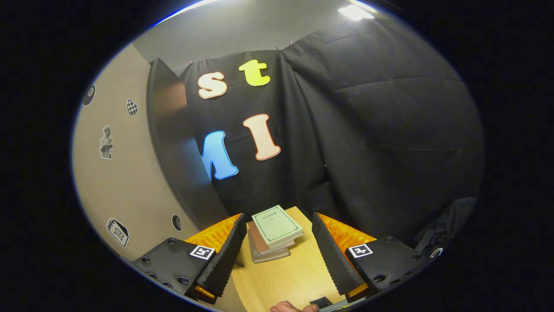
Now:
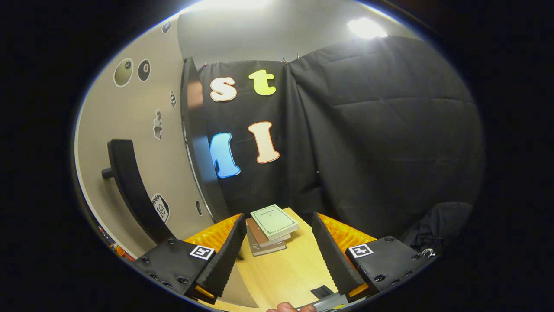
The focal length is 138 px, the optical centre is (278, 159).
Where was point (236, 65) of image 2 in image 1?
[225, 59]
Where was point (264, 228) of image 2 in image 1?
[265, 235]
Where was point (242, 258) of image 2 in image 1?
[243, 265]
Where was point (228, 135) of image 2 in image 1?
[222, 133]
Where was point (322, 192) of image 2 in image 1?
[332, 187]
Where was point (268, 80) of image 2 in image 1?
[261, 70]
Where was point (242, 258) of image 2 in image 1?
[242, 264]
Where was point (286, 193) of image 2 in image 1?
[292, 191]
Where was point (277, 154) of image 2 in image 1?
[277, 149]
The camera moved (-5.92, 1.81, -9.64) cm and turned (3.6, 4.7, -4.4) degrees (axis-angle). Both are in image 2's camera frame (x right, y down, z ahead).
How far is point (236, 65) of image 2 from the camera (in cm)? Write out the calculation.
Match in image 1: (225, 59)
Lens distortion: too large to triangulate
Depth by eye ≈ 83.8 cm
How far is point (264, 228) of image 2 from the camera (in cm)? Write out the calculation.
Match in image 1: (265, 235)
Lens distortion: too large to triangulate
Depth by eye ≈ 55.5 cm
